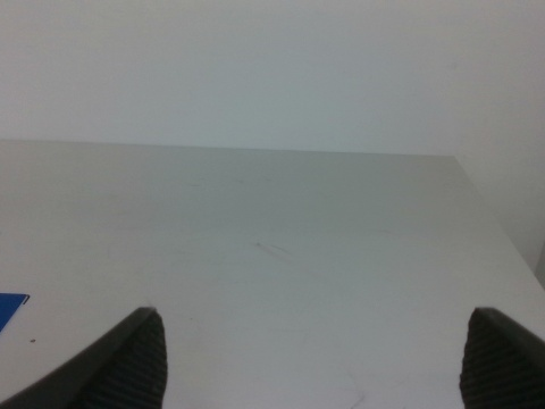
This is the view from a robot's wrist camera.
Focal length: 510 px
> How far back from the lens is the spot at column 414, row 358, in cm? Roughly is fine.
From where the picture was taken, the spot at column 414, row 358 is about 33 centimetres away.
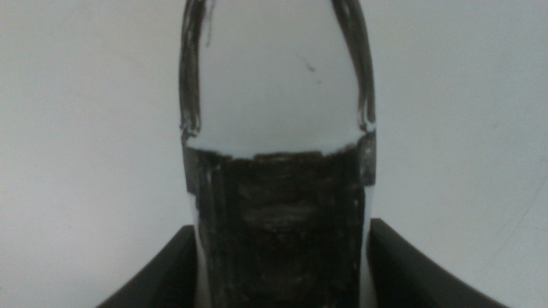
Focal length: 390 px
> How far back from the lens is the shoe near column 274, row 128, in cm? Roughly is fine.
From where the picture was taken, the shoe near column 274, row 128 is about 8 centimetres away.
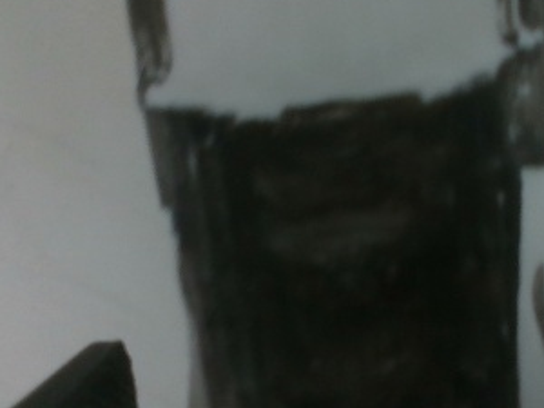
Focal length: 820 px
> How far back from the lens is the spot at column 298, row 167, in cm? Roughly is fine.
From where the picture was taken, the spot at column 298, row 167 is about 8 centimetres away.
